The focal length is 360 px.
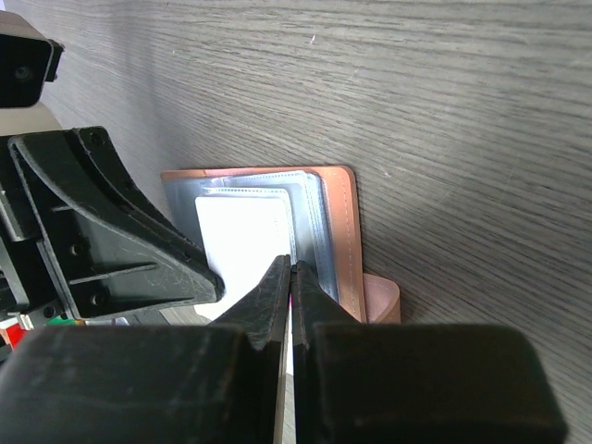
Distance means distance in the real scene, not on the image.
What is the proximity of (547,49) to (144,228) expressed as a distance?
0.568 ft

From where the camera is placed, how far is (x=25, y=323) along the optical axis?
0.175 m

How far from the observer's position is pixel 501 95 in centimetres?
8.6

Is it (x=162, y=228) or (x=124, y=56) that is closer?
(x=162, y=228)

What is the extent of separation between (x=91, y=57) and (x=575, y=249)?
1.145 feet

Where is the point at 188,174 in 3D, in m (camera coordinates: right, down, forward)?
(-0.065, -0.028, 0.215)

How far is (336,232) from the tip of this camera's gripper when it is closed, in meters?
0.026

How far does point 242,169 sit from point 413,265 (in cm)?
9.4

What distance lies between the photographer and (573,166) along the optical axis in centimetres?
8.0

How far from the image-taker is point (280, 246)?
159 mm

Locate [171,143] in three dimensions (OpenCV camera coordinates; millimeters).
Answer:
(-80, -50, 231)

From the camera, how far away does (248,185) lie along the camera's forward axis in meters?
0.169

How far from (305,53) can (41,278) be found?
167 millimetres

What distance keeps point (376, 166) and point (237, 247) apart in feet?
0.286

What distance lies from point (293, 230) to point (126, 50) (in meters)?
0.188

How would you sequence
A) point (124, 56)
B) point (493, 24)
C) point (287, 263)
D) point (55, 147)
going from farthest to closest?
point (124, 56) → point (55, 147) → point (287, 263) → point (493, 24)

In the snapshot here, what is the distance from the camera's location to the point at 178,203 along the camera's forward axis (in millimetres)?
234

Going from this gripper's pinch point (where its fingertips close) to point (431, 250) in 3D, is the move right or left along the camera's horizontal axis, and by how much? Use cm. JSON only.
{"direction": "right", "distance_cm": 4.5}

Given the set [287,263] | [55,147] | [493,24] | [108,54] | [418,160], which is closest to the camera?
[493,24]

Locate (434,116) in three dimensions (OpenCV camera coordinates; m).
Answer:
(0.038, -0.029, 0.100)

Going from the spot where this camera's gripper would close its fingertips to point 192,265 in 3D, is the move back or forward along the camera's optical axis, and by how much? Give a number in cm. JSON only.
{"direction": "forward", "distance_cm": 3.4}

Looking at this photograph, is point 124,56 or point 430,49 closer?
point 430,49

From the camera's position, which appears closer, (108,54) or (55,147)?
(55,147)

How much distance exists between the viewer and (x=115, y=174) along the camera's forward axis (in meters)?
0.199

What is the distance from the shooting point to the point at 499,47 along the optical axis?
0.084 metres

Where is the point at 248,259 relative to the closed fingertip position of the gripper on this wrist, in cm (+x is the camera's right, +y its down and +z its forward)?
(-2.1, 0.0, 2.7)

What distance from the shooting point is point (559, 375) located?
9.5cm
